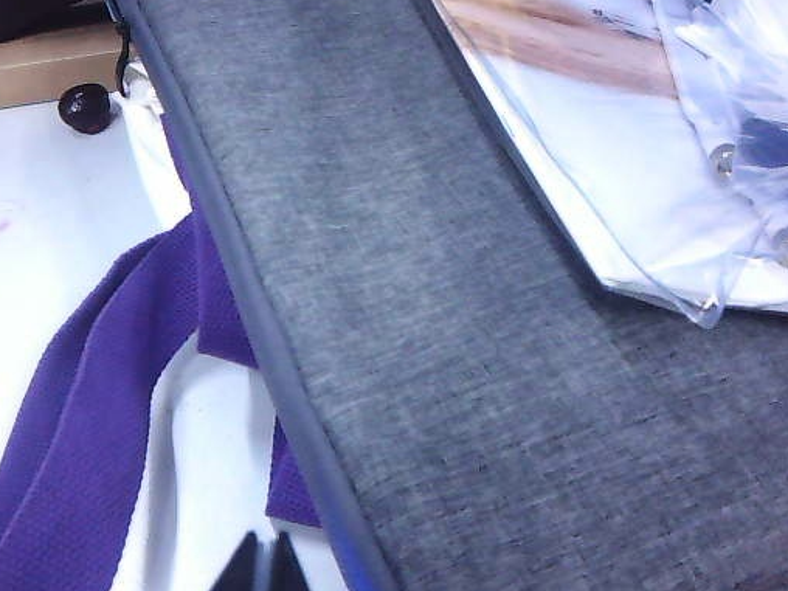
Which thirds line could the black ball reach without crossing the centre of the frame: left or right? Left
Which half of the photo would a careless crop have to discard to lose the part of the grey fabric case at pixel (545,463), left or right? Right
